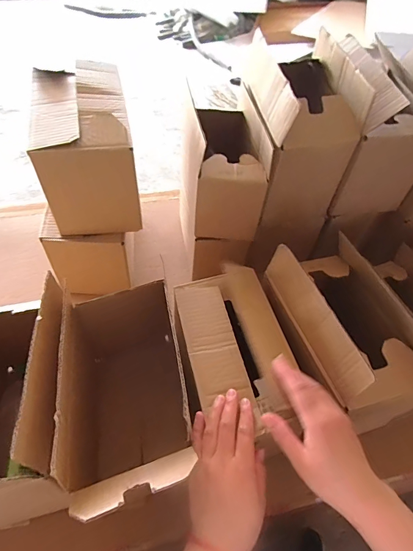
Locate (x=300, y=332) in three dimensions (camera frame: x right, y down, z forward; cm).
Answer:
(12.8, 7.7, 49.1)

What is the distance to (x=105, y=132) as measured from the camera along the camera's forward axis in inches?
18.71

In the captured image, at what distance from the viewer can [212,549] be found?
1.076 feet

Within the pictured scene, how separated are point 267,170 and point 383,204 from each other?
27.5cm

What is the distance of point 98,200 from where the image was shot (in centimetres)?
52.4

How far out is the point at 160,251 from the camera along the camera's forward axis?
787 millimetres

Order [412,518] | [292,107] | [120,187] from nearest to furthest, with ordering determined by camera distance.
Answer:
[412,518] < [292,107] < [120,187]

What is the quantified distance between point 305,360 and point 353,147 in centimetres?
32.6

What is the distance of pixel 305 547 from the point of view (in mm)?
627

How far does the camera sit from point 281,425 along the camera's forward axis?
0.371 meters

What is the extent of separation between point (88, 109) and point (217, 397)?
422 mm

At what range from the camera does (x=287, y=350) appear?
0.460 meters

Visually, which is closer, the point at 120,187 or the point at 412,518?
the point at 412,518

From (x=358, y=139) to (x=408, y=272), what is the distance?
235 millimetres

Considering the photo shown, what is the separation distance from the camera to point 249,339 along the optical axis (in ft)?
1.462

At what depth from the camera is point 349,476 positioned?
33.4 cm

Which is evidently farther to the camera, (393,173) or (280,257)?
(393,173)

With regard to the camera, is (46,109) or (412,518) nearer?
(412,518)

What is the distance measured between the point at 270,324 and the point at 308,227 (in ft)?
0.837

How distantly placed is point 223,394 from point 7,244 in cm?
59.1

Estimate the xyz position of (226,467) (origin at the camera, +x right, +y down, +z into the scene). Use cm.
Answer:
(2.0, 19.2, 36.1)

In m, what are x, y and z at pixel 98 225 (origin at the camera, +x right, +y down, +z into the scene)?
(-0.167, -0.078, 0.557)

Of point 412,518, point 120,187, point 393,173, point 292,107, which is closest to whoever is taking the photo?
point 412,518
